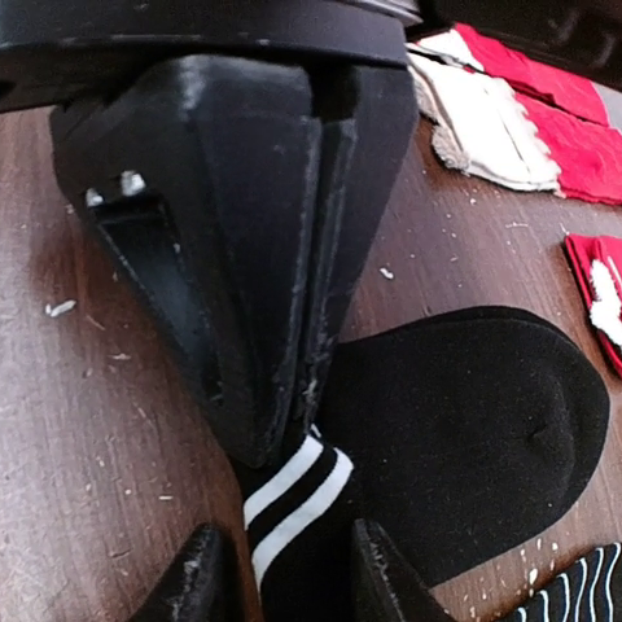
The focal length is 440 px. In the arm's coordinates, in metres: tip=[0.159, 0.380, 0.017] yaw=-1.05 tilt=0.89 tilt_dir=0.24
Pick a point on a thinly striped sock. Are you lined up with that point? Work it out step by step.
Thinly striped sock: pixel (608, 586)
Where the gripper would land if lowered vertically: (286, 543)
Offset right in the picture ≈ 0.135 m
Offset up in the picture ≈ -0.043 m
Picture right, in the arm's axes = (cos(yaw), sin(yaw)) = (cos(-1.05), sin(-1.05)) = (0.498, -0.867)
Picture up, in the arm's axes = (-sin(yaw), cos(yaw)) = (0.867, 0.498)
Move = offset right · picture right + offset up · picture up = 0.135 · (0.498, -0.867) + (-0.043) · (0.867, 0.498) = (0.030, -0.138) m
New position = tip + move = (0.159, 0.380) + (0.030, -0.138) = (0.189, 0.242) m
Distance to move = √(0.030² + (-0.138)²) = 0.141 m
Lined up (within 0.02 m)? 0.141 ≥ 0.02, so no
